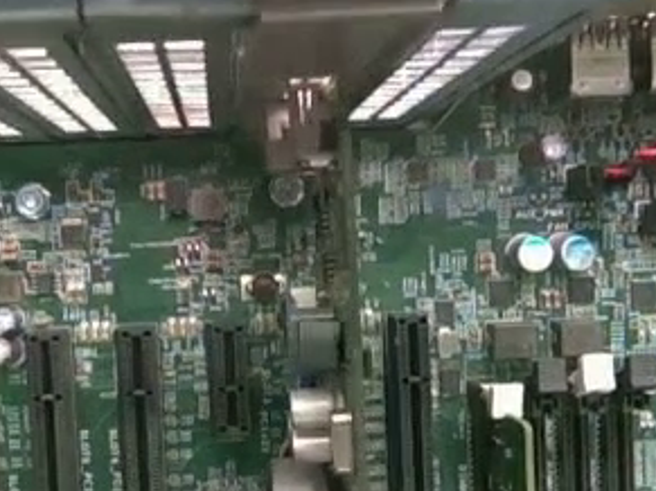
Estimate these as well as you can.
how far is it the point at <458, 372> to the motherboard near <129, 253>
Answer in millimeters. Looks like 81mm.
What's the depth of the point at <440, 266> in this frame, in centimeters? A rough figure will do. Estimated at 21cm.
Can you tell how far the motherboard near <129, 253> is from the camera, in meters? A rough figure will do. Depth: 0.20m.
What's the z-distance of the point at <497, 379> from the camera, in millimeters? The point at <497, 379> sits about 212mm away.
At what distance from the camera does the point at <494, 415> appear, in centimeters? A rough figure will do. 19cm, roughly.
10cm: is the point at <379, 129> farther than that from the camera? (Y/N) Y.
